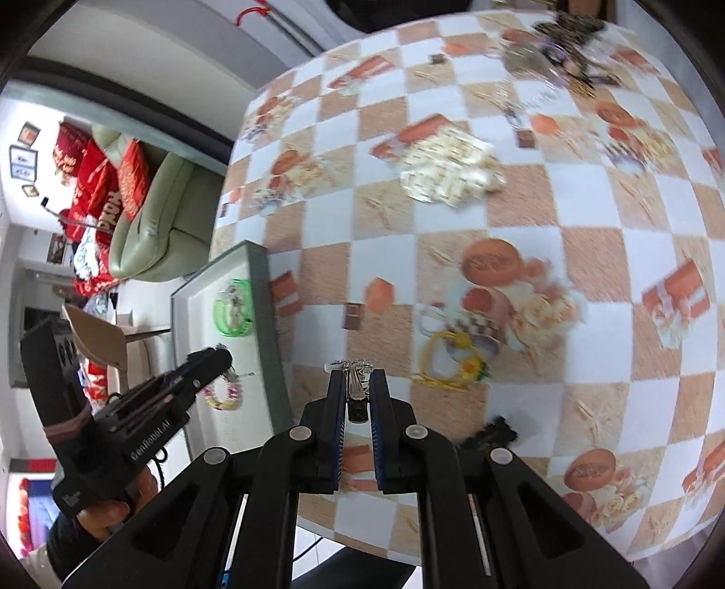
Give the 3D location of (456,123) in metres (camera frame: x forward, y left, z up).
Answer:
(0.231, -0.106, 0.194)

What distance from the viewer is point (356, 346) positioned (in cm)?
26.2

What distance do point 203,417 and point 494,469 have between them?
43.6 centimetres

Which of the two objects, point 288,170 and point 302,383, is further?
point 288,170

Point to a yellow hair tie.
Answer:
(449, 363)

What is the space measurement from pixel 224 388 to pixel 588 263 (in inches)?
17.22

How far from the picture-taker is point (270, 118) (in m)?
0.382

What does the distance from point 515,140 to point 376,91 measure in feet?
0.642

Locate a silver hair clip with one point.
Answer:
[356,394]

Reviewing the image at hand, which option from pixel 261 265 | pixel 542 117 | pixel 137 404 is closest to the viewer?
pixel 137 404

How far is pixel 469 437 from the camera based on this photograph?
0.201 meters

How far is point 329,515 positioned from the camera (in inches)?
9.87

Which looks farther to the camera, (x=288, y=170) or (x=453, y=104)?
(x=288, y=170)

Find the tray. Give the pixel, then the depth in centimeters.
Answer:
(272, 363), 29.2 centimeters

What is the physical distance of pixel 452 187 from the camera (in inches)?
7.48

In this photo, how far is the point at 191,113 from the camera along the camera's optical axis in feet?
2.271

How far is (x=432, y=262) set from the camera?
23.5 cm

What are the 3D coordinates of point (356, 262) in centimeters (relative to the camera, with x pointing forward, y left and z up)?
(27.2, -0.1, 4.6)

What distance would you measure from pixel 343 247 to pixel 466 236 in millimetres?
123

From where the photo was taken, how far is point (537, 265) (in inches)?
7.47
